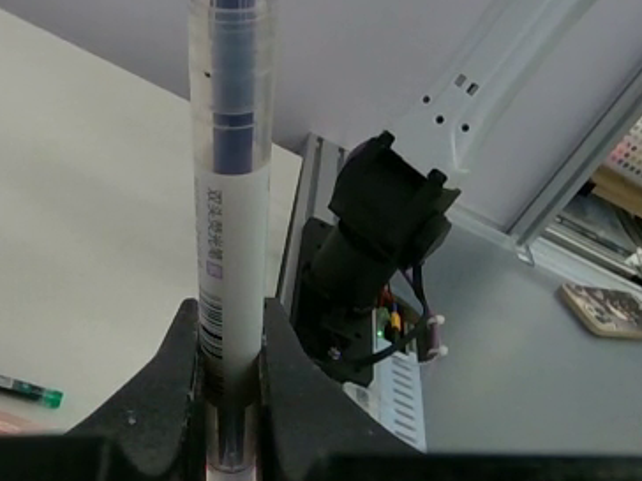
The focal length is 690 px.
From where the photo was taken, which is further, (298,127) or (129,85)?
(298,127)

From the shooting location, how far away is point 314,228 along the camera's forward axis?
0.669 metres

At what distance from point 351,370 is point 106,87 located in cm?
39.8

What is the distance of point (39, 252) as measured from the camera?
471mm

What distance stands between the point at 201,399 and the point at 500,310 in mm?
678

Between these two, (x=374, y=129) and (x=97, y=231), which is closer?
(x=97, y=231)

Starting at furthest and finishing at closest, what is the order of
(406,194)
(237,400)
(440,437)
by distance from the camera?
1. (440,437)
2. (406,194)
3. (237,400)

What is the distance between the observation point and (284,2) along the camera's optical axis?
772mm

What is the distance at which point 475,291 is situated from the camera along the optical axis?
759 millimetres

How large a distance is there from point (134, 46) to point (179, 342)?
29.89 inches

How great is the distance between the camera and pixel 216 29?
0.259 feet

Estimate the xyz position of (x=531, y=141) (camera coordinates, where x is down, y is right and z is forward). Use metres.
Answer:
(-0.119, 0.249, 0.858)

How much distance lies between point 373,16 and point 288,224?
27.2 cm

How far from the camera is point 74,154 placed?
0.582 m

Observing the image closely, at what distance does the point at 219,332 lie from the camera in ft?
0.349

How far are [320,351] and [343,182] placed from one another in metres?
0.130

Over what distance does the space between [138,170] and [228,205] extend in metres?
0.547

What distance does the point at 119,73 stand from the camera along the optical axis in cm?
74.2

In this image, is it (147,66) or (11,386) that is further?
(147,66)

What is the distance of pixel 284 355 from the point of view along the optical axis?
0.363 feet

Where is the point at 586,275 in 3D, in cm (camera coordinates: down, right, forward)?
(4.5, 34.2, 94.5)

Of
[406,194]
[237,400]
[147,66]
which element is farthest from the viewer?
[147,66]

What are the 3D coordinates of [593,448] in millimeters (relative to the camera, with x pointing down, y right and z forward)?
(183, 238, 643)
